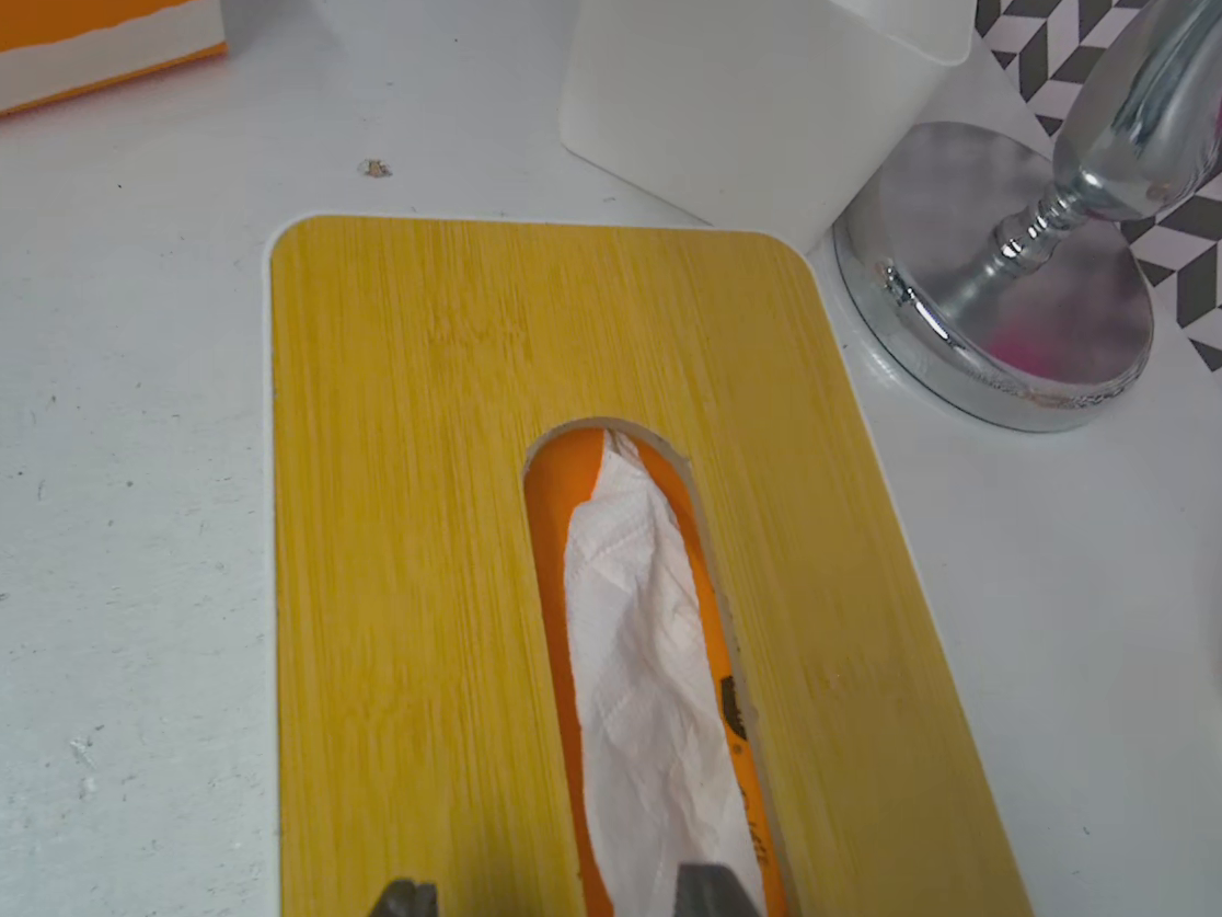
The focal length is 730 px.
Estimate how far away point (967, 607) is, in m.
0.277
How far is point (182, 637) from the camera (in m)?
0.208
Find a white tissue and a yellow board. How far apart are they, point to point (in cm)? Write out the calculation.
White tissue: at (666, 813), depth ~ 12.6 cm
Yellow board: at (453, 333), depth ~ 15.9 cm
Gap across the image ~ 9.1 cm
Depth gap = 15.9 - 12.6 = 3.3 cm
Distance = sqrt(gap across the image**2 + depth gap**2) = sqrt(9.1**2 + 3.3**2) = 9.7 cm
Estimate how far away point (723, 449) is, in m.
0.161
